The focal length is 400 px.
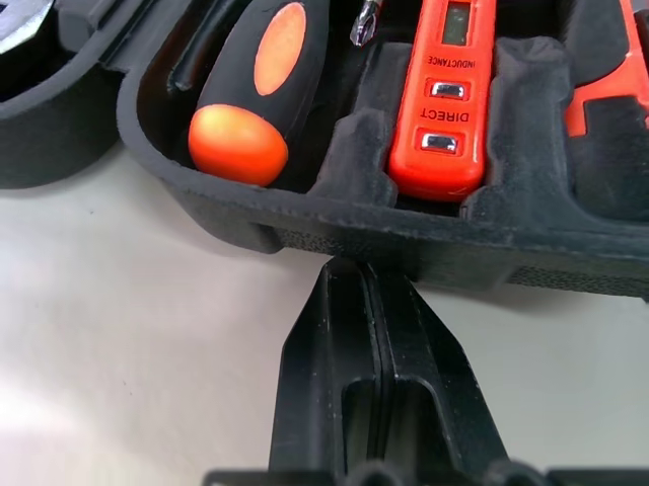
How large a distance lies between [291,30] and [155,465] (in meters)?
0.109

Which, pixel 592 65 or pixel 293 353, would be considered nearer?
pixel 293 353

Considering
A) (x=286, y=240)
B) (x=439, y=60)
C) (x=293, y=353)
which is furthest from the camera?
(x=439, y=60)

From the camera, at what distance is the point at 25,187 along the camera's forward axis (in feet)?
0.373

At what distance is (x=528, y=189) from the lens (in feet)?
0.255

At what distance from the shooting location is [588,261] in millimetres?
65

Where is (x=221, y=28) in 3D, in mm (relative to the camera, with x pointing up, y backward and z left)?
(59, -107, 28)

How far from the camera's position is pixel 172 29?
99mm

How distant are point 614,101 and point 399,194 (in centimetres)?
5.6

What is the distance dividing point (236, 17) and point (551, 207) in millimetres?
94

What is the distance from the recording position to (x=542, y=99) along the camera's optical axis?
87 millimetres

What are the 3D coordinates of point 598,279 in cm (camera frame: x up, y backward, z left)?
(-0.6, -7.3, -5.0)

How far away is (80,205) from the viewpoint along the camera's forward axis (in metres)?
0.115

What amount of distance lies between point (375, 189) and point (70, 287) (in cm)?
8.5

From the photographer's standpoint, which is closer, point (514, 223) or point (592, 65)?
point (514, 223)

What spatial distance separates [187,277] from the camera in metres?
0.106

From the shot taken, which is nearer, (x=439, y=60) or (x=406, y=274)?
(x=406, y=274)

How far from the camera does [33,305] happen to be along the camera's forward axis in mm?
104

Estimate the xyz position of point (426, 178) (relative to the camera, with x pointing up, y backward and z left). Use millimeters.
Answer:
(14, -86, -22)

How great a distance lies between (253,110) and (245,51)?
1.7 centimetres

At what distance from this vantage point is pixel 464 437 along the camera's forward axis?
2.10 inches

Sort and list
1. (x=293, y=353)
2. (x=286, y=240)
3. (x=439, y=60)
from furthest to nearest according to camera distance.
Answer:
(x=439, y=60) > (x=286, y=240) > (x=293, y=353)

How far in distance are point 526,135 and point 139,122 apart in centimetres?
8.1
